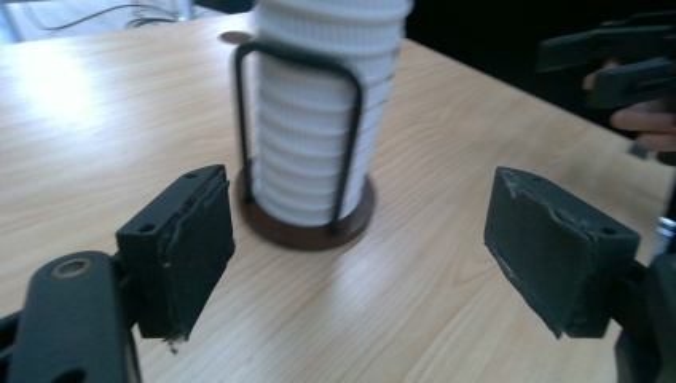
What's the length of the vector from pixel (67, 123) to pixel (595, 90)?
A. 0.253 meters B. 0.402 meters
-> B. 0.402 meters
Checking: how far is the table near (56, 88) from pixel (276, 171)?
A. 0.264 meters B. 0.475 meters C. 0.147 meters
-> A. 0.264 meters
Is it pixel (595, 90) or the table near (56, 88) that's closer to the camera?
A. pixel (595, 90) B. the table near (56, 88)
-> A. pixel (595, 90)
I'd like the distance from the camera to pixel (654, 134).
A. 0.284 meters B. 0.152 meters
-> A. 0.284 meters
